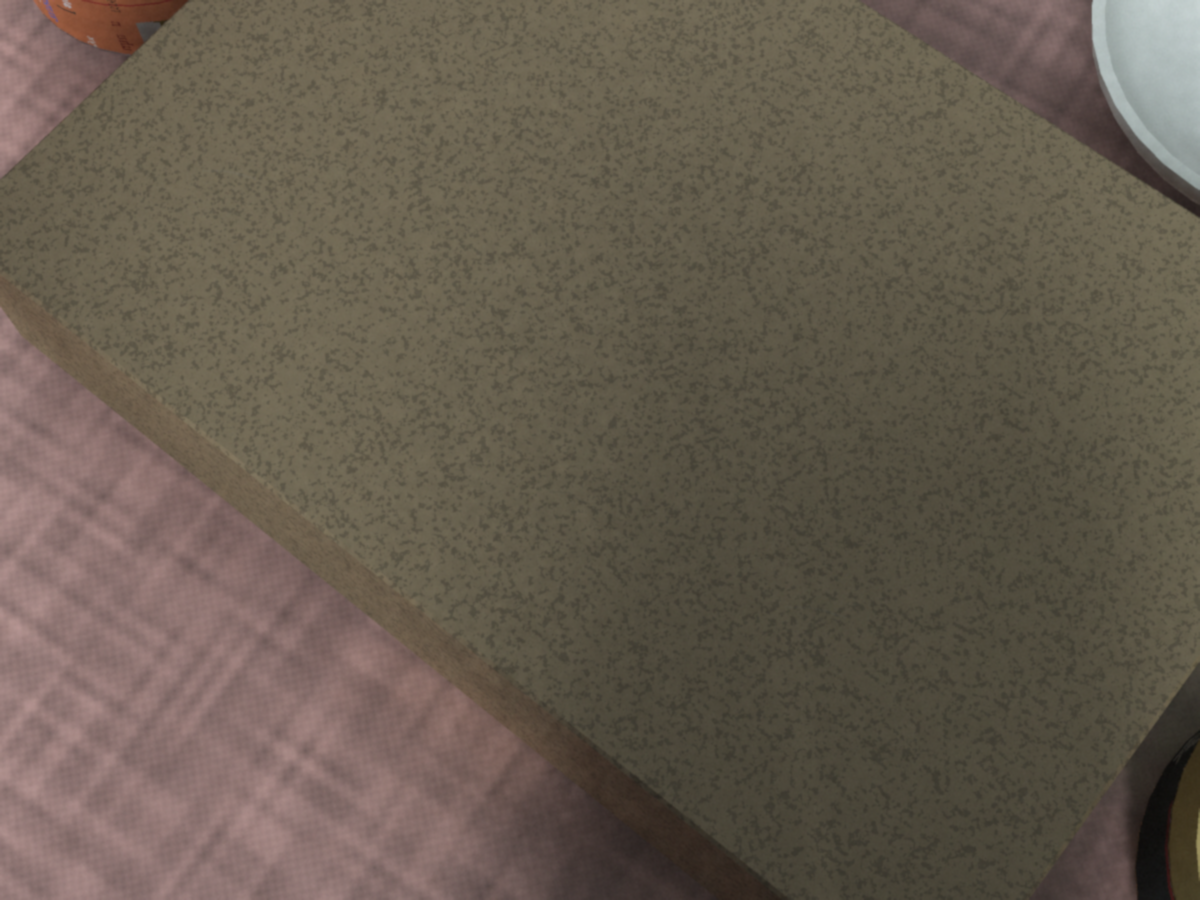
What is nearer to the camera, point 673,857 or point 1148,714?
point 1148,714

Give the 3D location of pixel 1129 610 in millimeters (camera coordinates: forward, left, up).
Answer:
(351, -100, -30)

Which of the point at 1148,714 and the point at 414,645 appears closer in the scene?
the point at 1148,714

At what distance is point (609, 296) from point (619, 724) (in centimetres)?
8.8

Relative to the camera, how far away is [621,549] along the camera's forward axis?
1.173 feet

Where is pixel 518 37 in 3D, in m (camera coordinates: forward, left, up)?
(0.402, 0.018, 0.089)

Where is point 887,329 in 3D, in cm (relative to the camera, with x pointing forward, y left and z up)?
(37.4, -5.8, 2.4)

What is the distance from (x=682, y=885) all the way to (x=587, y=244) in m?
0.134

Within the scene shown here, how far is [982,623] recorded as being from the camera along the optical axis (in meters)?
0.351

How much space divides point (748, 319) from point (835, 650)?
0.071m

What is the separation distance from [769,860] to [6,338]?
0.221 meters

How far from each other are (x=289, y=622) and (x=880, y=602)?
0.439 ft

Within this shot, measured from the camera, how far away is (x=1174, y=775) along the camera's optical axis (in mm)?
368

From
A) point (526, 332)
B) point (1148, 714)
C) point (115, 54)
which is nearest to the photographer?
point (1148, 714)

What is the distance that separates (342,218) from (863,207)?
0.108 m

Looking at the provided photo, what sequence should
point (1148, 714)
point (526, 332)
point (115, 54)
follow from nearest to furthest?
point (1148, 714), point (526, 332), point (115, 54)

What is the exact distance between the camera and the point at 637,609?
13.90 inches

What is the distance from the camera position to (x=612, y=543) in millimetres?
358

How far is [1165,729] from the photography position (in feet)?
1.297

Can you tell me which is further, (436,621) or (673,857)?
(673,857)

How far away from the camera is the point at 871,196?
385mm

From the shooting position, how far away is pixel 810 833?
337mm

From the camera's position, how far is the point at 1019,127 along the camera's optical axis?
0.391m
